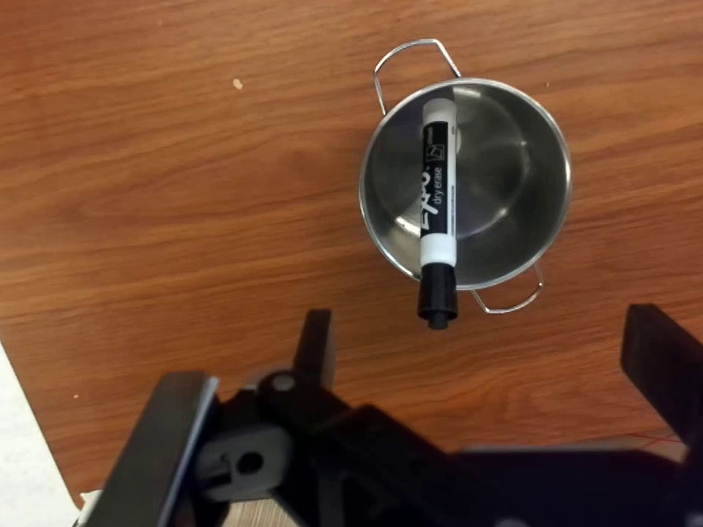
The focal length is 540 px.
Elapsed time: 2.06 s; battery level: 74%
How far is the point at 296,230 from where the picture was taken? 32.3 cm
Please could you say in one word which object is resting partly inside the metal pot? Marker
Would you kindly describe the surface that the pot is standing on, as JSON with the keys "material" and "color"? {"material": "wood", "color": "reddish-brown"}
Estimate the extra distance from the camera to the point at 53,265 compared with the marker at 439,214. 9.3 cm
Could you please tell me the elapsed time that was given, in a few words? 2.06 seconds
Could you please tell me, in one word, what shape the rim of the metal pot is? Round
